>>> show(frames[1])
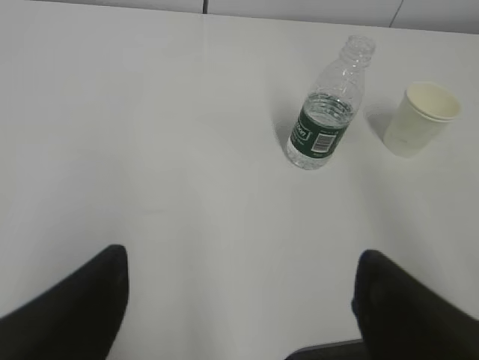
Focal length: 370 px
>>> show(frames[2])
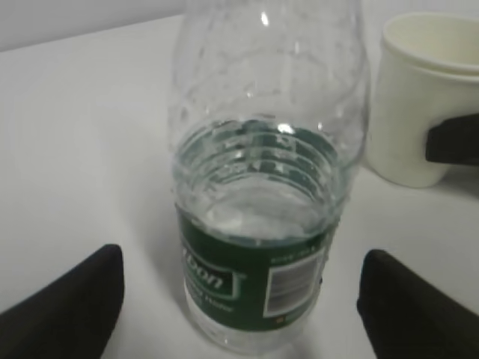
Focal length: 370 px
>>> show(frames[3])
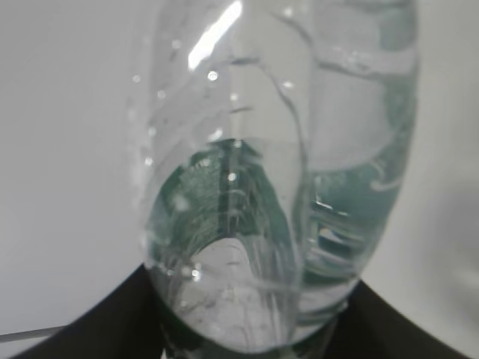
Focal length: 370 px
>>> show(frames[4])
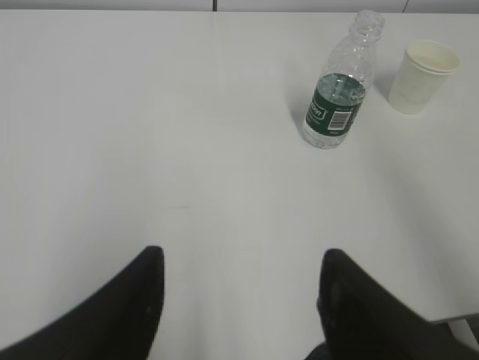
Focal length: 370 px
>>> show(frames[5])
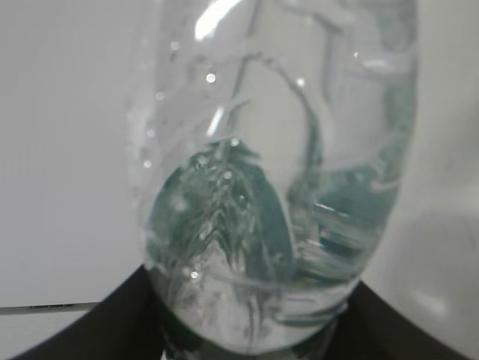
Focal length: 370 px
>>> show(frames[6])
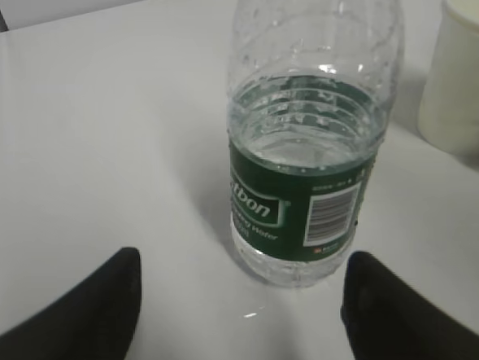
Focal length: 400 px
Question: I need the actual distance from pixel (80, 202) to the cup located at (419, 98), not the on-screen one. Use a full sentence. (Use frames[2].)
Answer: The direct distance between pixel (80, 202) and the cup located at (419, 98) works out to 7.8 in.

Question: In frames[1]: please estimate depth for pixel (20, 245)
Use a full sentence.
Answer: The z-distance from the camera to pixel (20, 245) is 13.7 in.

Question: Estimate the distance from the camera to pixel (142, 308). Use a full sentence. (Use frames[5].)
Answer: From the lens, pixel (142, 308) is about 3.3 in away.

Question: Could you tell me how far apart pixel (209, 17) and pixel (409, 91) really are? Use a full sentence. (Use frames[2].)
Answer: Measured point to point, pixel (209, 17) and pixel (409, 91) are 11.9 in apart.

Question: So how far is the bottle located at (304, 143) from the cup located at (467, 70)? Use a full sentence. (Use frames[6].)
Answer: The distance from the bottle located at (304, 143) to the cup located at (467, 70) is 5.5 in.

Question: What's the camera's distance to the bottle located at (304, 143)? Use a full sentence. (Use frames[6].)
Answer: The camera depth at the bottle located at (304, 143) is 4.9 in.

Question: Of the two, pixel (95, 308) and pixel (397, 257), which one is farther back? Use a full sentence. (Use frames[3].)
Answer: Of the pair pixel (95, 308) and pixel (397, 257), the one farther out is pixel (397, 257).

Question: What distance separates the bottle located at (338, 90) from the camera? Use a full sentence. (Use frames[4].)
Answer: The z-distance from the camera to the bottle located at (338, 90) is 15.4 in.

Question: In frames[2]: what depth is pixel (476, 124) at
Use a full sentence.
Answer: In camera coordinates, pixel (476, 124) has a depth of 7.1 in.

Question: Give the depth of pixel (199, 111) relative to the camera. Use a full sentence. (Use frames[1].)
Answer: Measured from the camera, pixel (199, 111) is 19.7 in away.

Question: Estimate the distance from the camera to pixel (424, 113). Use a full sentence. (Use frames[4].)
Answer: Relative to the camera, pixel (424, 113) sits at a depth of 20.6 in.

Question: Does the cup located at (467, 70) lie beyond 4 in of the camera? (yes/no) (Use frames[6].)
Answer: yes

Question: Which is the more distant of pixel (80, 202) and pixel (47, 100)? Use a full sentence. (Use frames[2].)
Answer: As for pixel (80, 202) and pixel (47, 100), the farther away is pixel (47, 100).

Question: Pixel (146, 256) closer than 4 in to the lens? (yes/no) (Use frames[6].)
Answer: no

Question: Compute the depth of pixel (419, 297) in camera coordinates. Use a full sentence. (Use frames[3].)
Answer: Pixel (419, 297) has a depth from the camera of 9.1 in.

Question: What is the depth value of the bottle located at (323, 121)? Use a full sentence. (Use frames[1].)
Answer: Relative to the camera, the bottle located at (323, 121) sits at a depth of 15.7 in.

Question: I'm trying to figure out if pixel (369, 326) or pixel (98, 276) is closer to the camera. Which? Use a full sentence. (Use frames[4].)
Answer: Weighing pixel (369, 326) against pixel (98, 276) for camera distance, the nearer is pixel (369, 326).

